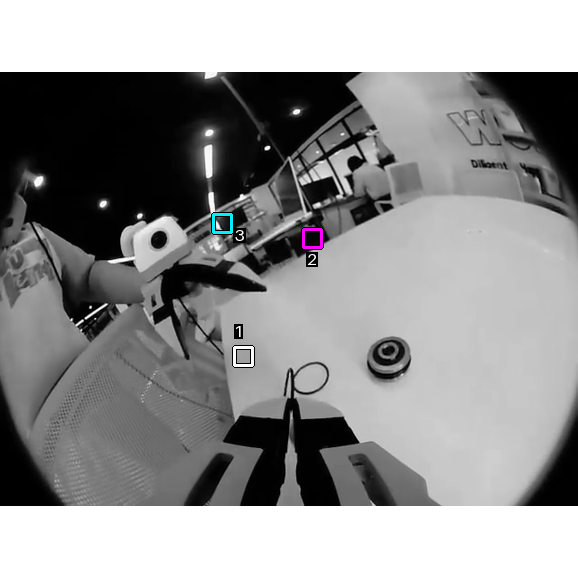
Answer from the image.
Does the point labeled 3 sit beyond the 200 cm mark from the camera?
yes
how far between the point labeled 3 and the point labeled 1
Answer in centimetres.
326.6 cm
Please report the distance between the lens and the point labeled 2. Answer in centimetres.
226.0 cm
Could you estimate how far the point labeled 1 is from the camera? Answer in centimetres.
28.8 cm
